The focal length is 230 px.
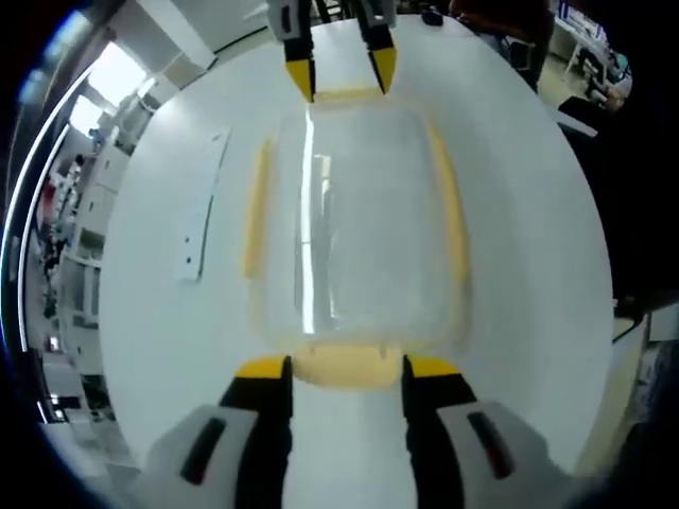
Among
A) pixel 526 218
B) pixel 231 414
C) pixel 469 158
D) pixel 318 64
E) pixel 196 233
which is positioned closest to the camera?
pixel 231 414

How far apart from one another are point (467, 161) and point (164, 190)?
1.720 ft

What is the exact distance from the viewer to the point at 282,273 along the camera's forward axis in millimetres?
228

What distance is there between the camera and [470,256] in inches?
7.50

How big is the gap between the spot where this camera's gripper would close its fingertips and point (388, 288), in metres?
0.089

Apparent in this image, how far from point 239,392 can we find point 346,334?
13.7cm

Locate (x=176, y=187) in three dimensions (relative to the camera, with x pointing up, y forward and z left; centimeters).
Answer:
(12.6, 32.4, 31.8)

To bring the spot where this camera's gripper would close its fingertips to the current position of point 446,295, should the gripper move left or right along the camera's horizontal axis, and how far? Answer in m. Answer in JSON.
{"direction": "right", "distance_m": 0.096}

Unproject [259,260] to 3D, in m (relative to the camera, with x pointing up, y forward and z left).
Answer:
(-0.008, 0.240, 0.095)

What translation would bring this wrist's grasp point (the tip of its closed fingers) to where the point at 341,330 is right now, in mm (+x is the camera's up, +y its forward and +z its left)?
(-21, 77, 0)

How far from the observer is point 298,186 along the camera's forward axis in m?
0.249

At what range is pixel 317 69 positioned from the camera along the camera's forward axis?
31.6 cm

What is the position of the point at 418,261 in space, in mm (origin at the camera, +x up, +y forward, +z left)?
(-7, 201, -70)

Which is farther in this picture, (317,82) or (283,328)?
(317,82)

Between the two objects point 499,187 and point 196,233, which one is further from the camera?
point 196,233

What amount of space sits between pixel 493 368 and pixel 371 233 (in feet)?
0.600

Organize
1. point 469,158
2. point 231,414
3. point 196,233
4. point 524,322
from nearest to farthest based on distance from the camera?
point 231,414 < point 524,322 < point 469,158 < point 196,233

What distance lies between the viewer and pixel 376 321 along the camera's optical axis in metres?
0.196

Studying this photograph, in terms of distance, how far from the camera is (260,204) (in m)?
0.258

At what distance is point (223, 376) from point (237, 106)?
472 millimetres

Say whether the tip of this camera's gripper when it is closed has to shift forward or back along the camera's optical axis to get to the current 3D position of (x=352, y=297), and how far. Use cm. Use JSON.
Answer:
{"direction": "forward", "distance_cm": 8.1}

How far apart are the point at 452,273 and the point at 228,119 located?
0.452 meters

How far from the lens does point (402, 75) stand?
0.878 ft

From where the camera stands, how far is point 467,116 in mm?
226

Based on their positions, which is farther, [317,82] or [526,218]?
[317,82]

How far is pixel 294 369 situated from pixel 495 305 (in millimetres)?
185

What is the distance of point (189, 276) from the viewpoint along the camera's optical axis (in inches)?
10.29
